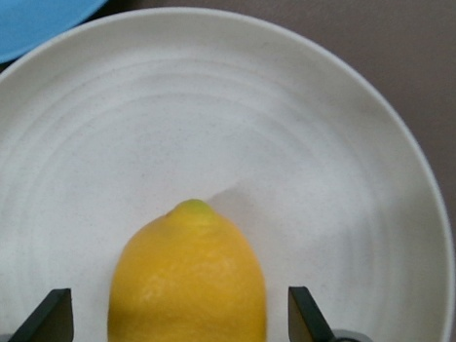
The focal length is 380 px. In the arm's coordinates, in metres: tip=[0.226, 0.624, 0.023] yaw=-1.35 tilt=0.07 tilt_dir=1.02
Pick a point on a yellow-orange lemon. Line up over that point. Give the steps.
Yellow-orange lemon: at (188, 297)
Spot straight below the gripper: (180, 294)
Error right in the image ≈ 0.006 m
Error up in the image ≈ 0.015 m
Image right, in the arm's axes = (cos(yaw), sin(yaw)) = (cos(-1.35), sin(-1.35)) = (0.219, -0.976)
Image up, in the arm's axes = (-sin(yaw), cos(yaw)) = (0.976, 0.219)
Move = error right × image right + error up × image up = 0.006 × (0.219, -0.976) + 0.015 × (0.976, 0.219) = (0.016, -0.003) m
Target = tip + move = (0.226, 0.624) + (0.016, -0.003) = (0.242, 0.621) m
Distance to move = √(0.016² + (-0.003)²) = 0.016 m
Already lined up (within 0.02 m)? 0.016 < 0.02, so yes
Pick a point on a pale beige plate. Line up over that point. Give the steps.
Pale beige plate: at (329, 166)
Spot straight below the gripper: (180, 294)
Error right in the image ≈ 0.067 m
Error up in the image ≈ 0.055 m
Image right, in the arm's axes = (cos(yaw), sin(yaw)) = (cos(-1.35), sin(-1.35)) = (0.219, -0.976)
Image up, in the arm's axes = (-sin(yaw), cos(yaw)) = (0.976, 0.219)
Move = error right × image right + error up × image up = 0.067 × (0.219, -0.976) + 0.055 × (0.976, 0.219) = (0.068, -0.053) m
Target = tip + move = (0.226, 0.624) + (0.068, -0.053) = (0.294, 0.571) m
Distance to move = √(0.068² + (-0.053)²) = 0.086 m
Already lined up (within 0.02 m)? 0.086 ≥ 0.02, so no
